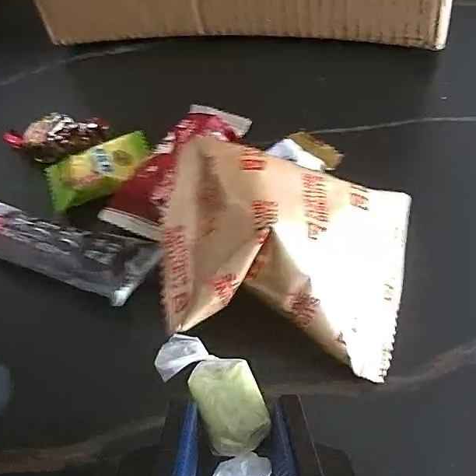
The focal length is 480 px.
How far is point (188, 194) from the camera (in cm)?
15.4
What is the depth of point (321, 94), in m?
0.213
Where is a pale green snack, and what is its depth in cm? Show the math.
Location: (225, 392)
Opposite edges: (211, 358), (249, 450)
Span in pixels = sqrt((249 - 211)**2 + (450 - 358)**2) = 100 px
True span ~ 2.7 cm
Distance from the camera = focal length * true span / span in pixels = 480 * 2.7 / 100 = 13.0 cm
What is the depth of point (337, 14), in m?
0.211
